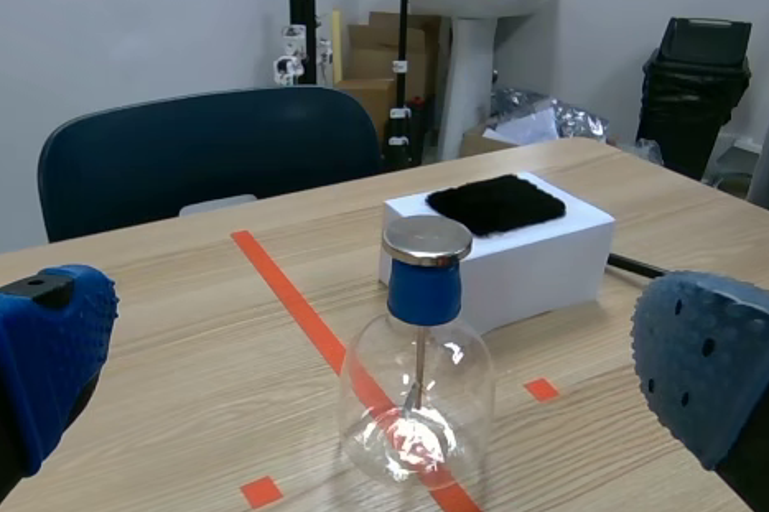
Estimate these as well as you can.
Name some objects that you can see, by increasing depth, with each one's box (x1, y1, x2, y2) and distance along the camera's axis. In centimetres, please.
clear glass bottle: [338, 216, 494, 491]; 35.9 cm
white box: [384, 173, 614, 334]; 51.0 cm
dark blue chair: [38, 87, 382, 242]; 78.0 cm
black trash bin: [637, 18, 751, 179]; 219.4 cm
cardboard box: [459, 128, 517, 158]; 240.3 cm
cardboard box: [336, 79, 397, 145]; 249.2 cm
cardboard box: [369, 12, 443, 99]; 260.0 cm
cardboard box: [346, 25, 435, 100]; 262.2 cm

